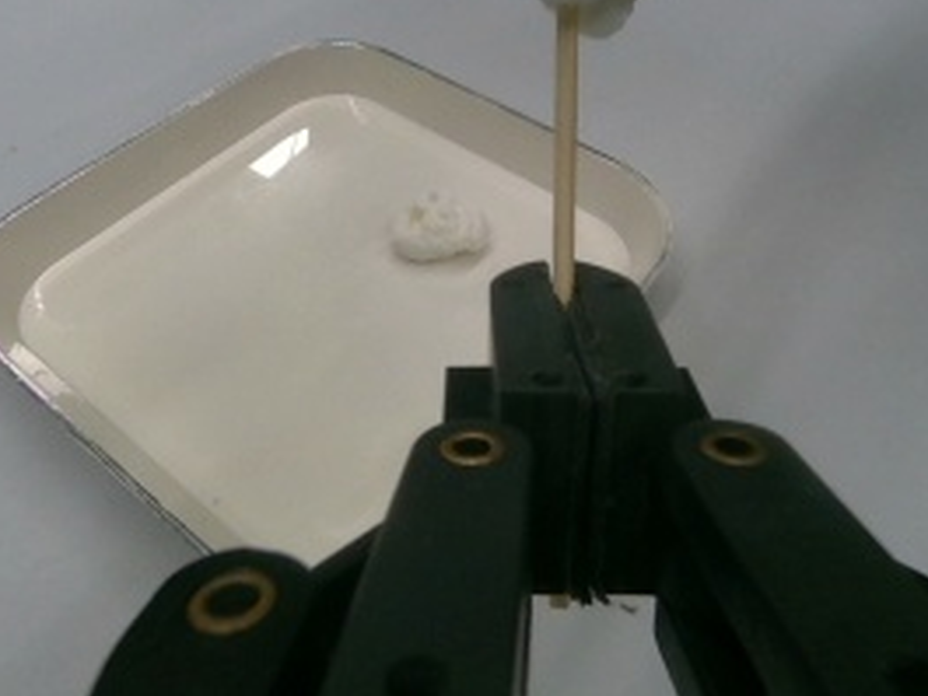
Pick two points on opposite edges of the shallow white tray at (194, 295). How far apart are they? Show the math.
Actual span ≈ 14.9 cm
Edge pixels: (103, 461), (459, 89)
Span in pixels = √((459 − 103)² + (461 − 89)²) = 515 px
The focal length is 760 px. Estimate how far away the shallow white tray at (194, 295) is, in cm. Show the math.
Distance from the camera = focal length × actual span / span in pixels = 760 × 14.9 / 515 = 22.0 cm
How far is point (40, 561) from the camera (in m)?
0.163
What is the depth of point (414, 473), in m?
0.070
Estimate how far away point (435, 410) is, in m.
0.187
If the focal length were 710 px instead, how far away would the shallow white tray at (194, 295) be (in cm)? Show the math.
Distance from the camera = focal length × actual span / span in pixels = 710 × 14.9 / 515 = 20.5 cm
